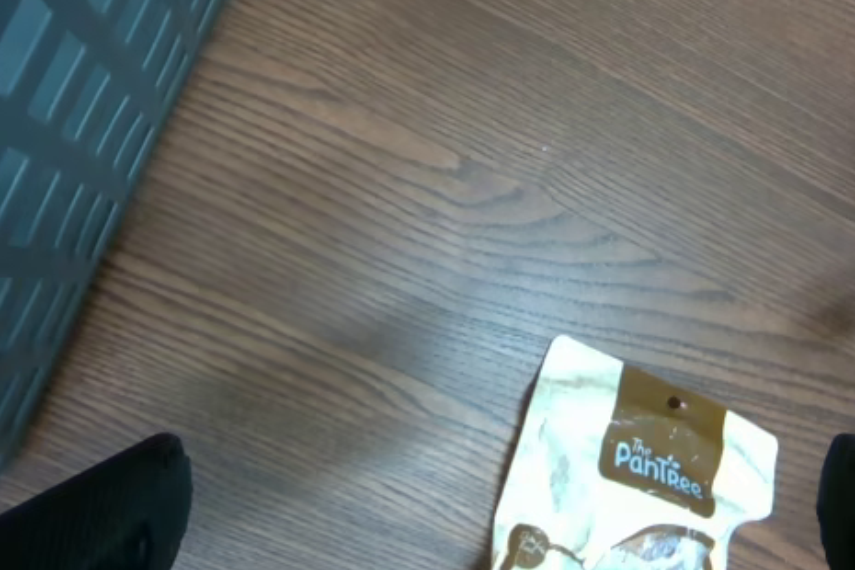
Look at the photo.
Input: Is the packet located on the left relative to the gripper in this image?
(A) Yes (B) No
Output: B
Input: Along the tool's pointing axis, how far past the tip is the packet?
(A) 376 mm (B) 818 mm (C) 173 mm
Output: C
